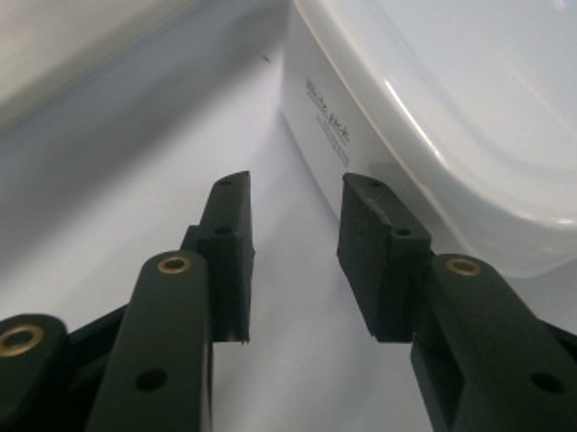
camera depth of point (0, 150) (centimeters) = 13
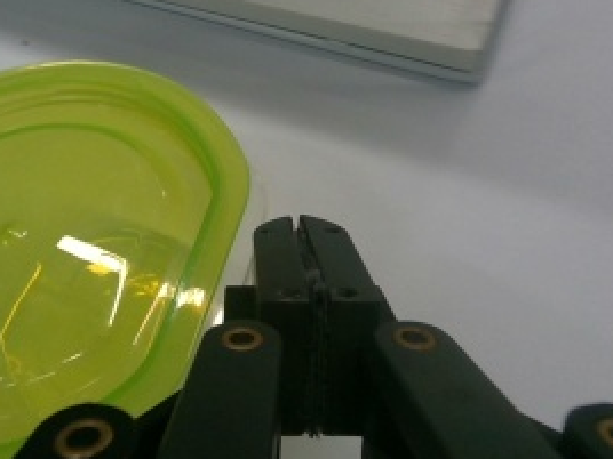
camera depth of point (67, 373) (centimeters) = 13
